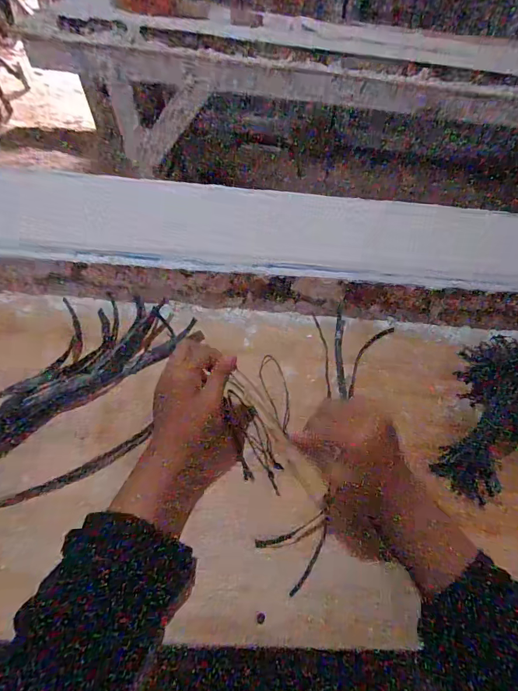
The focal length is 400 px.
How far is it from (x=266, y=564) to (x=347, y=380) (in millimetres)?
219

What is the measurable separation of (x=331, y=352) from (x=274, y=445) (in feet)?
0.471

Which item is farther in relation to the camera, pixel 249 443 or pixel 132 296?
pixel 132 296

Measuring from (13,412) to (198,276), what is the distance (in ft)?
0.832

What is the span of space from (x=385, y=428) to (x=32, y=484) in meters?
0.367

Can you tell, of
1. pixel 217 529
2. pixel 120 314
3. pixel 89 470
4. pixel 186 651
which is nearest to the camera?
pixel 186 651

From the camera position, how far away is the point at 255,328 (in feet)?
1.778

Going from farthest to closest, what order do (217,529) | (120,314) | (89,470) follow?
(120,314) → (89,470) → (217,529)

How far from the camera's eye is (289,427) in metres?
0.448

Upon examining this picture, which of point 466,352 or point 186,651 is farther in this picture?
point 466,352

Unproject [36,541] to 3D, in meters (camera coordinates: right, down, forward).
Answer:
(-0.198, 0.178, 0.395)

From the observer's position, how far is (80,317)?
1.803ft

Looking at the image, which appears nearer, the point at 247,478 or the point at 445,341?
the point at 247,478

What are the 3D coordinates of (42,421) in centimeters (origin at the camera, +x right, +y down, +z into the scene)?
(-22.5, 8.1, 46.1)

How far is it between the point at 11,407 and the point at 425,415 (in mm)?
447

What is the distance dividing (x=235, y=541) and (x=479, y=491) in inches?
9.81

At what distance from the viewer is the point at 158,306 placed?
0.560 meters

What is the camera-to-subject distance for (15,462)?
44.0cm

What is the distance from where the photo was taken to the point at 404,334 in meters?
0.524

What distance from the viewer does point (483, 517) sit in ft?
1.230

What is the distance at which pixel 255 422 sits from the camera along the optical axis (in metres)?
0.449

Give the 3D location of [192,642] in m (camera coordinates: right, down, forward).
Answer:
(-0.053, 0.240, 0.334)

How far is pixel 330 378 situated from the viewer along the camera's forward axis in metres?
0.484
